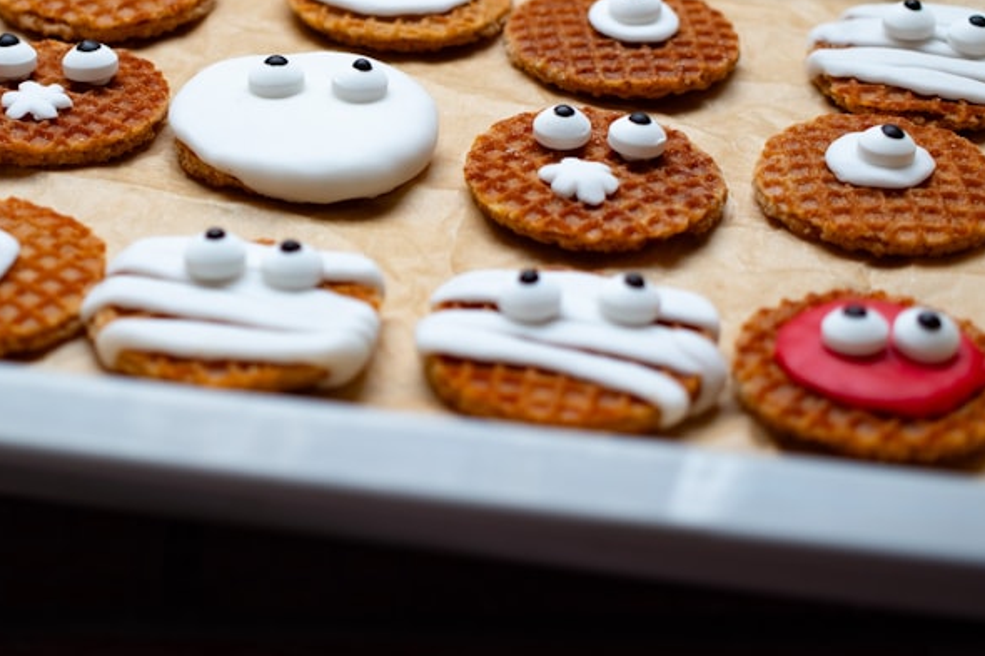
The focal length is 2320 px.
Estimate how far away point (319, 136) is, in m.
0.470
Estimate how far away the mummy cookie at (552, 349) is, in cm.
41.0
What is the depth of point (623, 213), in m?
0.459
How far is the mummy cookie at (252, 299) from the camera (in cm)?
41.7
